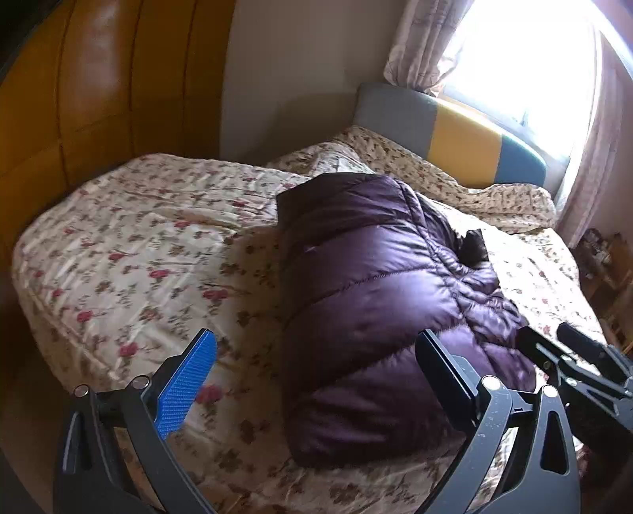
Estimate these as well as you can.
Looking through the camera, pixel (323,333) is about 15.3 cm away.
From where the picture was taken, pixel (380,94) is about 89.1 cm away.
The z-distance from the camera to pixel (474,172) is 91.5 cm.
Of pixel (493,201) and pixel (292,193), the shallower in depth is pixel (292,193).
